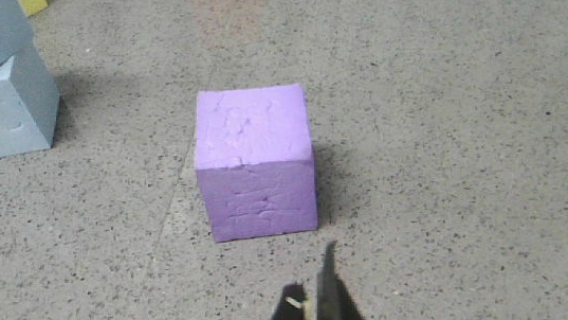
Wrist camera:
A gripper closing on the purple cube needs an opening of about 5.7 centimetres.
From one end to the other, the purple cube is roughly 8.1 centimetres.
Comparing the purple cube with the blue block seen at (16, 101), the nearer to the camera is the purple cube.
